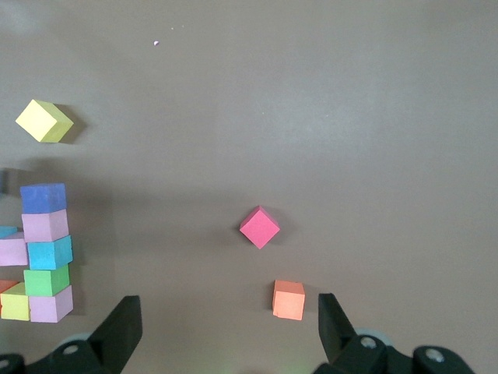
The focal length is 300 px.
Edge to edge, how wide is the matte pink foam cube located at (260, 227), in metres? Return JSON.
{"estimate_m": 0.068}
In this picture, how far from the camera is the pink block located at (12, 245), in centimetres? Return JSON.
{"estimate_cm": 64.0}
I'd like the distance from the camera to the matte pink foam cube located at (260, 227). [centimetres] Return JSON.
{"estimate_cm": 61.9}
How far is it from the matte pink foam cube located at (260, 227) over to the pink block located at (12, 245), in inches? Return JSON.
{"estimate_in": 20.9}
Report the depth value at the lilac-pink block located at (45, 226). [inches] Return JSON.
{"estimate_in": 24.9}
